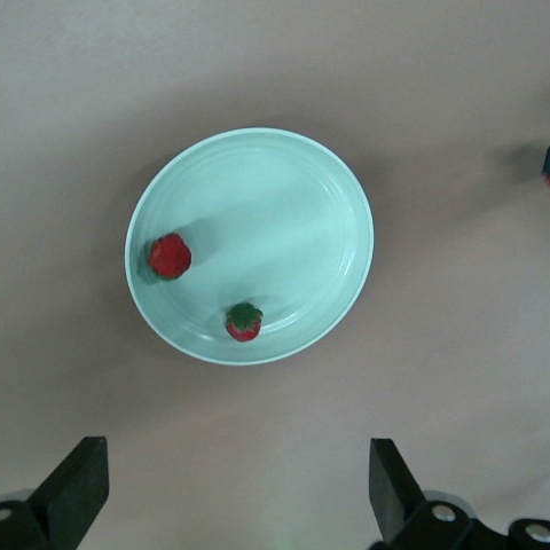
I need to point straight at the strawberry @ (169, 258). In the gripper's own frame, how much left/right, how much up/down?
left: 0.063 metres, up: 0.064 metres
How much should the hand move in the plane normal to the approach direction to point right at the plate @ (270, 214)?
right: 0.012 metres, up: 0.097 metres
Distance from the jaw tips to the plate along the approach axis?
about 0.204 metres
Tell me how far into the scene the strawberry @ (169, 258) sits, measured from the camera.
about 0.329 metres
